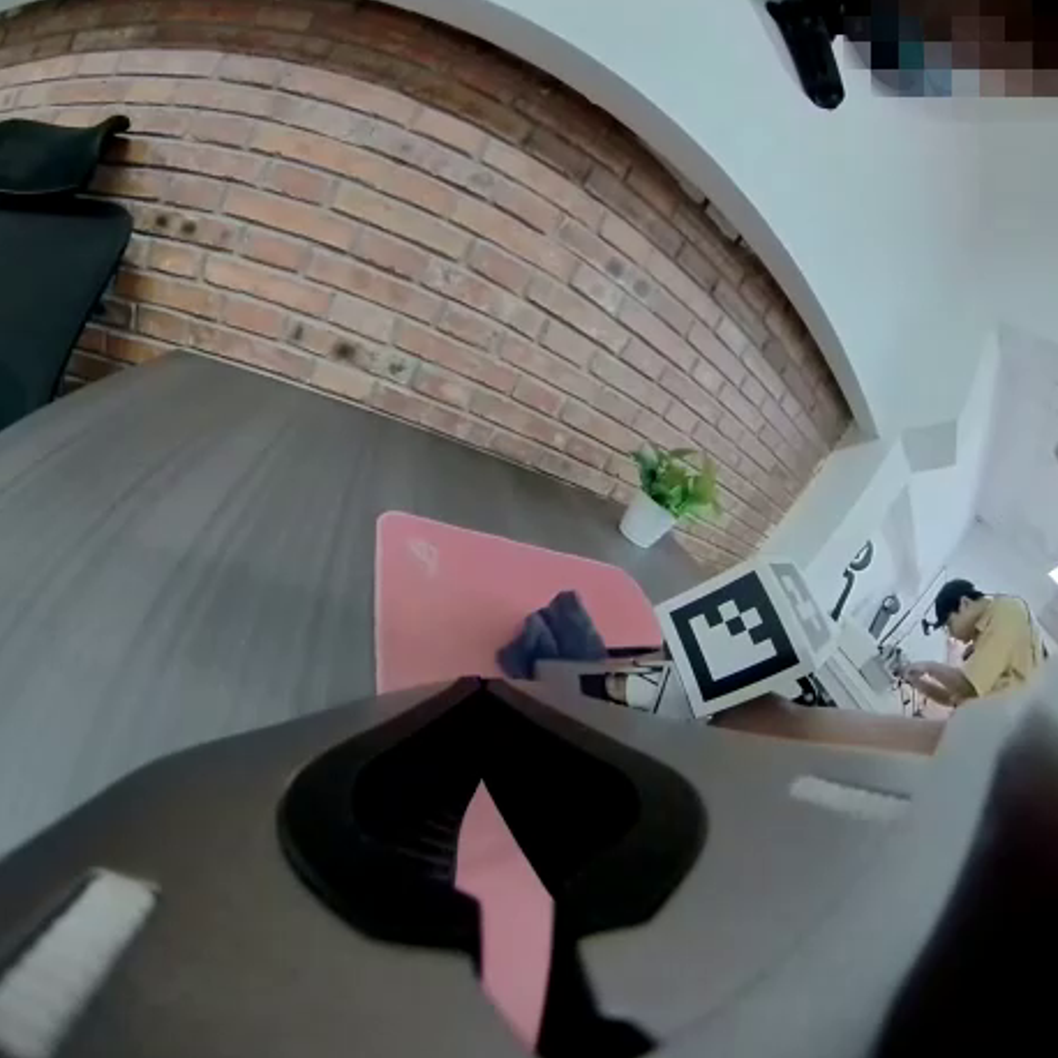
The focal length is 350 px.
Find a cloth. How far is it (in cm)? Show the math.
Position in the image: (555, 634)
Opposite edges: (501, 669), (590, 620)
Size in the image = sqrt((590 - 501)^2 + (669 - 620)^2) = 102 px
Actual size ≈ 8.6 cm
Distance from the camera = focal length * actual size / size in the image = 350 * 8.6 / 102 = 29.5 cm
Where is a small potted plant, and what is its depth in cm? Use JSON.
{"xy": [677, 488], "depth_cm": 63.9}
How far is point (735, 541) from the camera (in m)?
1.096
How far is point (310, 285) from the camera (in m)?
0.489
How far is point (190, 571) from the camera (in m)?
0.209
